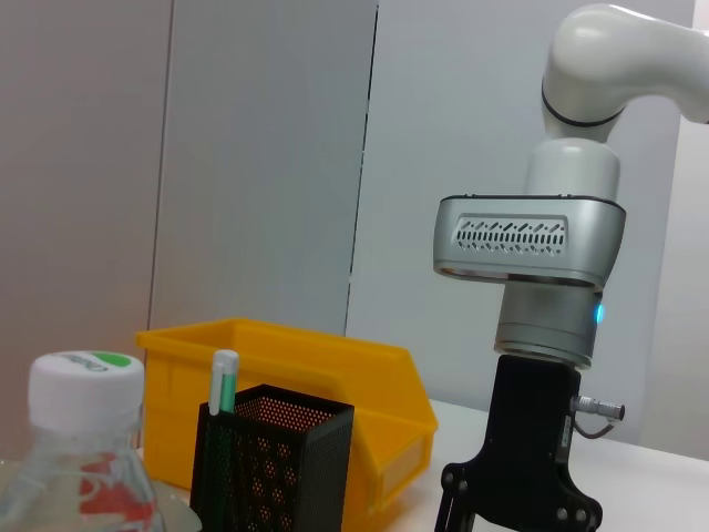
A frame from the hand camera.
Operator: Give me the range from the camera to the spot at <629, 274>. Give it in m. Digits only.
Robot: 0.832
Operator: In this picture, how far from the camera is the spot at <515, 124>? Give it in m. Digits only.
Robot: 0.878
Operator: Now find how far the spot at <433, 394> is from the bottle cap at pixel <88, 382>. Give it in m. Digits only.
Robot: 0.774
